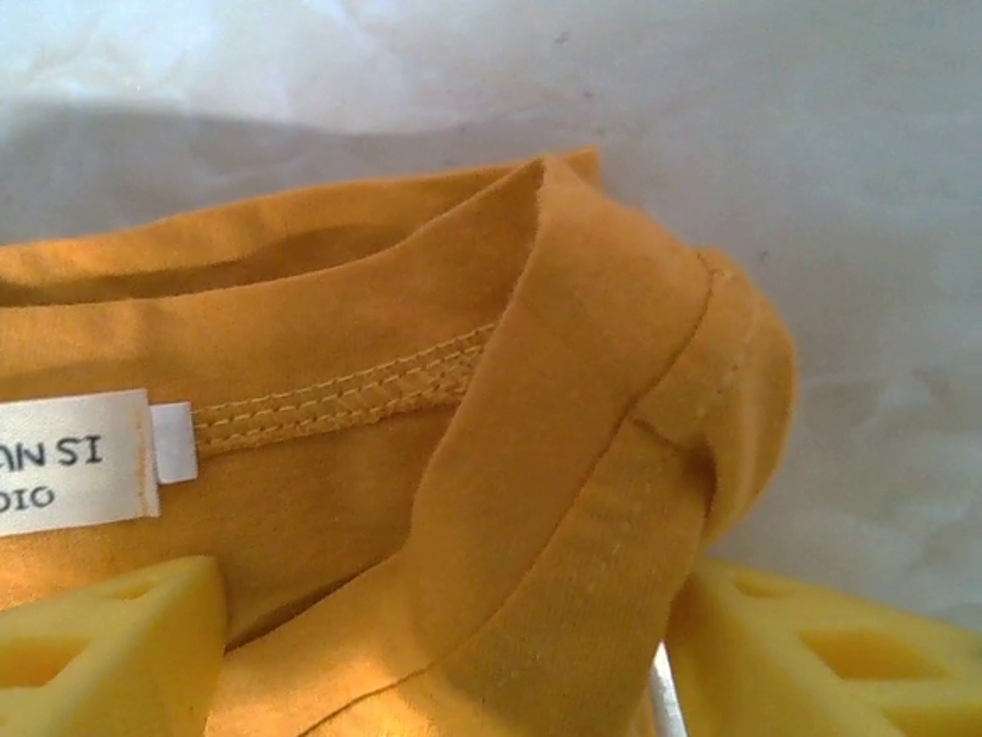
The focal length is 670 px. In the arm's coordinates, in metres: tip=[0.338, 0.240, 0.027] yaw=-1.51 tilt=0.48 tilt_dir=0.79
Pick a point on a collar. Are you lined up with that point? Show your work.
Collar: at (576, 365)
Where the gripper would land: (445, 589)
Gap right in the picture ≈ 0.018 m
Gap up in the picture ≈ 0.033 m
Picture right, in the arm's axes = (cos(yaw), sin(yaw)) = (cos(-1.51), sin(-1.51)) = (0.061, -0.998)
Picture up, in the arm's axes = (-sin(yaw), cos(yaw)) = (0.998, 0.061)
Move = gap right × picture right + gap up × picture up = 0.018 × (0.061, -0.998) + 0.033 × (0.998, 0.061) = (0.034, -0.016) m
Target = tip + move = (0.338, 0.240) + (0.034, -0.016) = (0.372, 0.224) m
Distance to move = √(0.034² + (-0.016)²) = 0.038 m
Lined up (within 0.02 m)? 0.038 ≥ 0.02, so no
